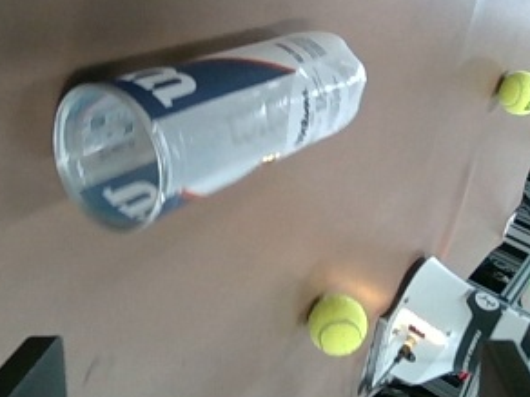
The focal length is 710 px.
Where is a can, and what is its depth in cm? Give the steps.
Pixel: (211, 125)
Edges: (196, 59), (226, 186)
Span in pixels = √((226 − 196)² + (186 − 59)²) = 130 px
Real span ≈ 7.1 cm
Distance from the camera = focal length × real span / span in pixels = 710 × 7.1 / 130 = 38.8 cm
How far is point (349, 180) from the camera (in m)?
0.727
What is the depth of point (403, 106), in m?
0.783
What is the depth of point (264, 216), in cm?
59.8
